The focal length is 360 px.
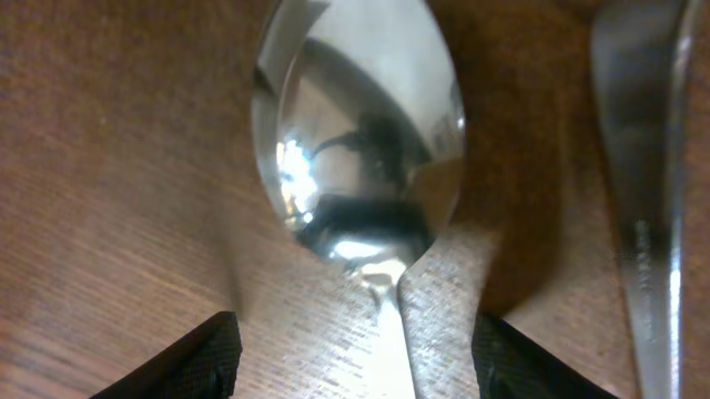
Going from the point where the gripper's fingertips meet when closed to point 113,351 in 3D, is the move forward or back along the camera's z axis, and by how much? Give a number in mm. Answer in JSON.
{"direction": "forward", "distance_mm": 19}

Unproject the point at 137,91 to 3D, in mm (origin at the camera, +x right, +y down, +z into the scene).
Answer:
(-52, -26, 86)

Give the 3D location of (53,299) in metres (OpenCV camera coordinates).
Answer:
(-0.091, 0.031, 0.109)

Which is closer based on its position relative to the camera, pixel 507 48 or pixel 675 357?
pixel 507 48

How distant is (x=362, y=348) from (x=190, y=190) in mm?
66

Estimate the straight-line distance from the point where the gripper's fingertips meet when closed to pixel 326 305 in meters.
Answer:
0.010

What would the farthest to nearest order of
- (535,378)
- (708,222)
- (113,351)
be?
(113,351) > (708,222) > (535,378)

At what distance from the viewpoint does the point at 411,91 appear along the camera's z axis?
0.233ft

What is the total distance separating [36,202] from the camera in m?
0.099

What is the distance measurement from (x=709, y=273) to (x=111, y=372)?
175 millimetres

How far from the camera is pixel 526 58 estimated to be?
0.250ft

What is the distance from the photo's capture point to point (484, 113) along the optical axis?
81 millimetres

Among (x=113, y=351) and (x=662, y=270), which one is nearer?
(x=662, y=270)

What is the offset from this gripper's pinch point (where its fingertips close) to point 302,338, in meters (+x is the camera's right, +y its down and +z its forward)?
(-0.014, 0.007, 0.011)

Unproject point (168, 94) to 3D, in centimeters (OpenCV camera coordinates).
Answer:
(-4.4, -2.5, 8.6)

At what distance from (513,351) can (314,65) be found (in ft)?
0.226

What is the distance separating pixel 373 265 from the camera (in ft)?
0.267

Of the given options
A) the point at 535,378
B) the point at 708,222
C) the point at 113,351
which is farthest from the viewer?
the point at 113,351

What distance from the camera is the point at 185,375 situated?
6.8 cm

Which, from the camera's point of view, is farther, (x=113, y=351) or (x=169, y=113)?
(x=113, y=351)

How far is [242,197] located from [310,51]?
4.2 cm

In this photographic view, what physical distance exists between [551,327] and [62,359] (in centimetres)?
15.2

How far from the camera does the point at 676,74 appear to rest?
7.4 cm

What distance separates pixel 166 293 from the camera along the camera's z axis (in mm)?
105

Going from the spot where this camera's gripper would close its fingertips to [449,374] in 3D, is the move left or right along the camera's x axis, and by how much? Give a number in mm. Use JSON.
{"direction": "right", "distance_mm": 29}

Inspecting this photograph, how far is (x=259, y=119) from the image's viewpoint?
7.9 centimetres

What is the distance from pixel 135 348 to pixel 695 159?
16.0 centimetres
